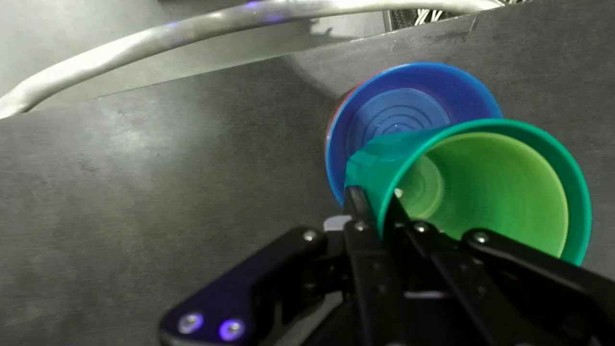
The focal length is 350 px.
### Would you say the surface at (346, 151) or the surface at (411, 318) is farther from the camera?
surface at (346, 151)

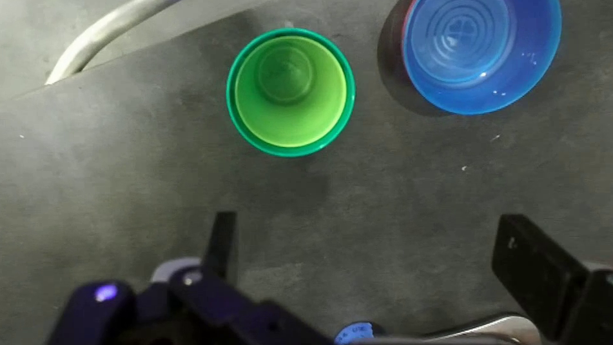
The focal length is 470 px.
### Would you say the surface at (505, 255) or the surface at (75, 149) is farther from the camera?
surface at (75, 149)

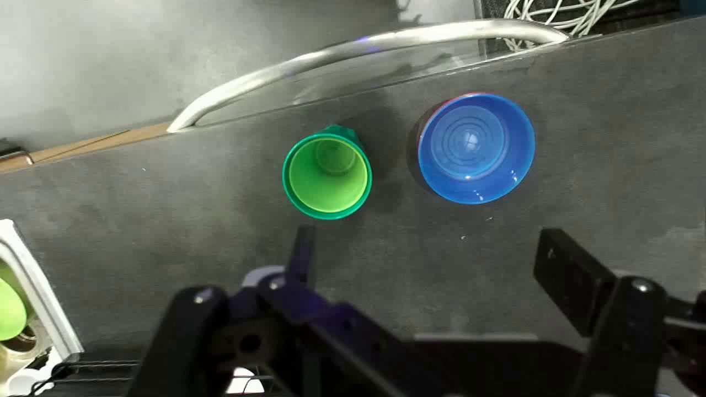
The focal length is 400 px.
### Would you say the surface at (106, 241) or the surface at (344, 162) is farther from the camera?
surface at (106, 241)

